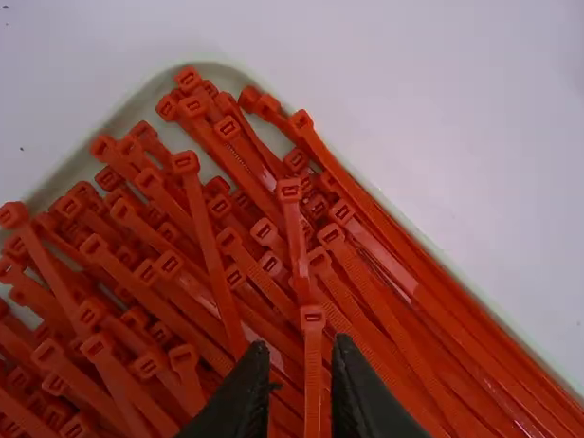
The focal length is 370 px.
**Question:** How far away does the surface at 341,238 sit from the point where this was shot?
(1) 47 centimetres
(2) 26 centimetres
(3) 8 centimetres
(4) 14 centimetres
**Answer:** (4)

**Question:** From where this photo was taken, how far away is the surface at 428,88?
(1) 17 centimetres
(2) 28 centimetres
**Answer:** (1)

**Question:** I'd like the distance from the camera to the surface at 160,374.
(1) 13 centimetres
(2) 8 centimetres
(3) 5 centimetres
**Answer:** (1)

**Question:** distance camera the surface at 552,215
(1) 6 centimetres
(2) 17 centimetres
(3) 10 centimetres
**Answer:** (2)

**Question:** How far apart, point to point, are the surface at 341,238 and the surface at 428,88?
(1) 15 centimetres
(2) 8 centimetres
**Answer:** (2)

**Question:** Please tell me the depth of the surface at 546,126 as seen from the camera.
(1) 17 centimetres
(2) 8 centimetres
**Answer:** (1)

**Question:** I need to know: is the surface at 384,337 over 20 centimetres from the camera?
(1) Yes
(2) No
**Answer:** (2)

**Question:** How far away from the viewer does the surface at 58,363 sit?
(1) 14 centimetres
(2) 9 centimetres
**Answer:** (1)

